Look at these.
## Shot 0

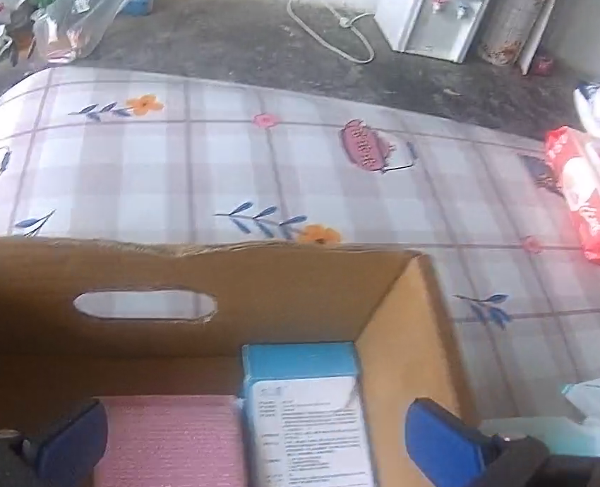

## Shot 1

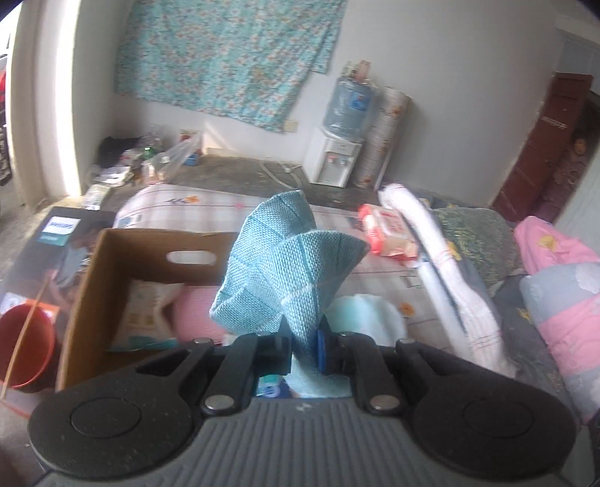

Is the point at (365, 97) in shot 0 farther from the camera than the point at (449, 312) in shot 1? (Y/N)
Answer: Y
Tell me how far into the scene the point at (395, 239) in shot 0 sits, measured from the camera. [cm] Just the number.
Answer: 43.1
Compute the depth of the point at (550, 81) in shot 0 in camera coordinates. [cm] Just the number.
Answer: 179.3
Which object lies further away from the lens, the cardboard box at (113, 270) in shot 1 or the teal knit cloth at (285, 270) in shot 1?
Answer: cardboard box
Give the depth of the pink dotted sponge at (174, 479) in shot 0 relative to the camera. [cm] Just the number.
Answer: 24.7
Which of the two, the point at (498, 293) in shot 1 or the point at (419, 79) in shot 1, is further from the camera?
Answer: point at (419, 79) in shot 1
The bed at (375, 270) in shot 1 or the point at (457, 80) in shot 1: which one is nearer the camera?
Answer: bed at (375, 270) in shot 1
